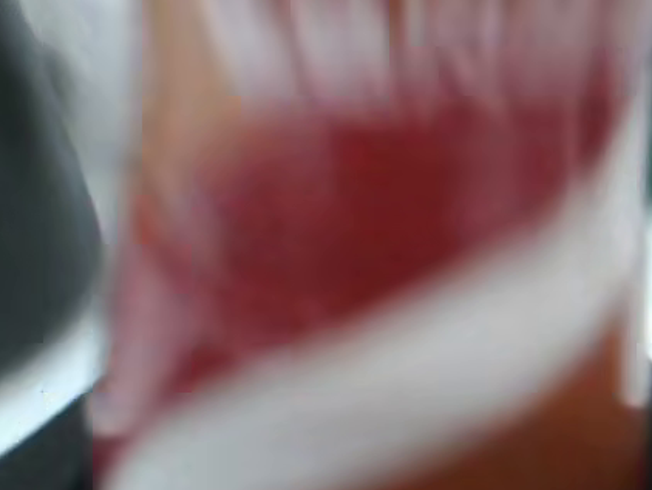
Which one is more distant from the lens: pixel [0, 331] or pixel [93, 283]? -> Pixel [93, 283]
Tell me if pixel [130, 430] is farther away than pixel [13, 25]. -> No
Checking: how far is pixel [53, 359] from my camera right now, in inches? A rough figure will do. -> 7 inches
